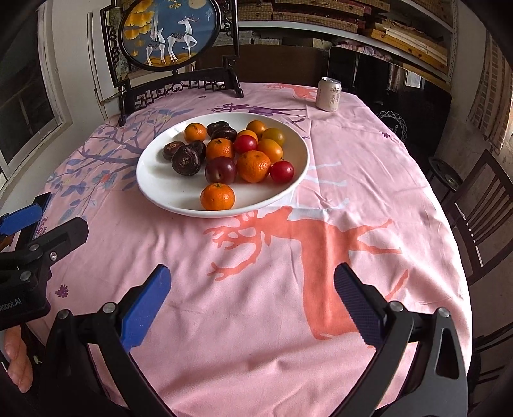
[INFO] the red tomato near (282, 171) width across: 3.1 centimetres.
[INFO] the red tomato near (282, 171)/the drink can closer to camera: The red tomato.
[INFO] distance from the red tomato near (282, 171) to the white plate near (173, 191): 14.6 centimetres.
